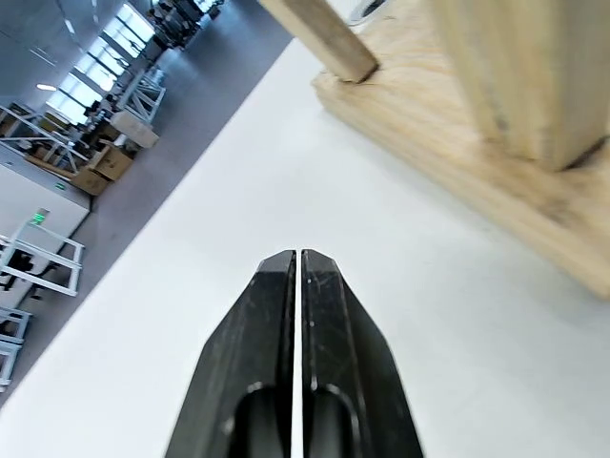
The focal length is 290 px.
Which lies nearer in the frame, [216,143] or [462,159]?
[462,159]

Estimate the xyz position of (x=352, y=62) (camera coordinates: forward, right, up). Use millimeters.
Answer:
(190, 31, 119)

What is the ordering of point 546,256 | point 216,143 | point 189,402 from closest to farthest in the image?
1. point 189,402
2. point 546,256
3. point 216,143

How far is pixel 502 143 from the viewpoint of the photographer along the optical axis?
0.113 m

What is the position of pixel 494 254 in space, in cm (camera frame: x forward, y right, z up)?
(11.3, 7.4, -0.4)

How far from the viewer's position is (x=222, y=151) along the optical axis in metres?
0.348

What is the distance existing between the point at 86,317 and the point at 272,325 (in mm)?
409

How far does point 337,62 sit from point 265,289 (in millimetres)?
180

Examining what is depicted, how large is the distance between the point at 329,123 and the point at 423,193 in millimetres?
120

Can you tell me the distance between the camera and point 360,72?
0.194 m

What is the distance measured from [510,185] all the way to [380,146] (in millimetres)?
90

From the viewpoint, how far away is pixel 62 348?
1.193ft

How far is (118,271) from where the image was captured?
368 mm

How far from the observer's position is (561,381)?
8.6 centimetres

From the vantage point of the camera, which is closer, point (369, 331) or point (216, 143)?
point (369, 331)

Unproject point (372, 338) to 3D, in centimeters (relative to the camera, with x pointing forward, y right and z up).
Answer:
(6.1, 1.4, -2.0)

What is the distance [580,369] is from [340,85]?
0.676 ft

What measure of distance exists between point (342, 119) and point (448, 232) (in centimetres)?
13.6

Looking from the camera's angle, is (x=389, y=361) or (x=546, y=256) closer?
(x=389, y=361)

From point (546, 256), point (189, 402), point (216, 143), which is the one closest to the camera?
point (189, 402)

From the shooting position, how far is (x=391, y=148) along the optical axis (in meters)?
0.170

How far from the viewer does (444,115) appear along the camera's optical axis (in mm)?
139

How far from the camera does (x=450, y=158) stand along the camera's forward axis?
12.7 centimetres
